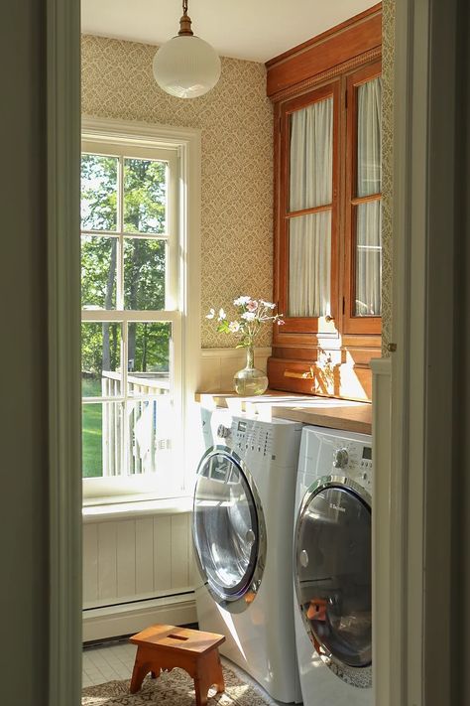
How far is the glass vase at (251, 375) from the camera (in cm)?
386.1
